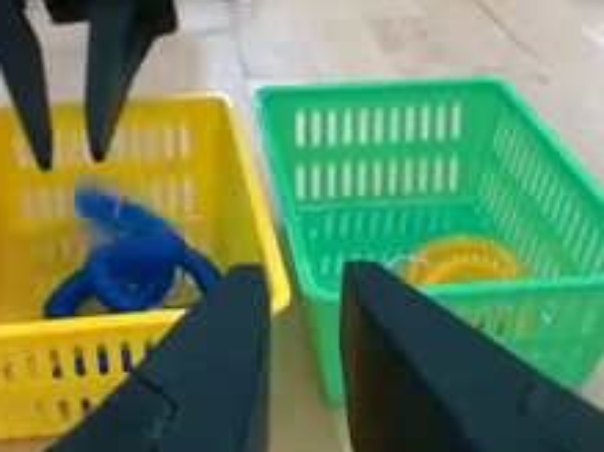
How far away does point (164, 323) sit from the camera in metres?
0.251

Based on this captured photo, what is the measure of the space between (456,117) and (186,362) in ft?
1.091

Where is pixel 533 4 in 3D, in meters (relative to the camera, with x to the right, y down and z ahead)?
(0.164, -0.160, 0.647)

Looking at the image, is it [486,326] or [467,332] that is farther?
[486,326]

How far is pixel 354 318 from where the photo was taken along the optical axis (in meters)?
0.096

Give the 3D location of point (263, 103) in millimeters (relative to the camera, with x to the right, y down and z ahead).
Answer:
(-17, -52, 376)

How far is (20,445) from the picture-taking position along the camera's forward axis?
0.281 metres

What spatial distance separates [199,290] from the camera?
335mm

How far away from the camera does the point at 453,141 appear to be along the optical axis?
40.0 cm

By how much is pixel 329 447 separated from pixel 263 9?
0.407 m

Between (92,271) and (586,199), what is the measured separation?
17.1cm

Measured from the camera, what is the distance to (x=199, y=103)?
0.368 meters

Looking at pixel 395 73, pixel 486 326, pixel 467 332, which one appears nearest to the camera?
pixel 467 332

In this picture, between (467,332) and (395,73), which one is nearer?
(467,332)

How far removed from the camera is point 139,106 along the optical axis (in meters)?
0.368

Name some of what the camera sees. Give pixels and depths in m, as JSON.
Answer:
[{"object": "yellow basket", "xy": [100, 265], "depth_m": 0.312}]

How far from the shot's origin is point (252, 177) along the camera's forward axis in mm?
311

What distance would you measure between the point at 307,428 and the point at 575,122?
26.8 centimetres
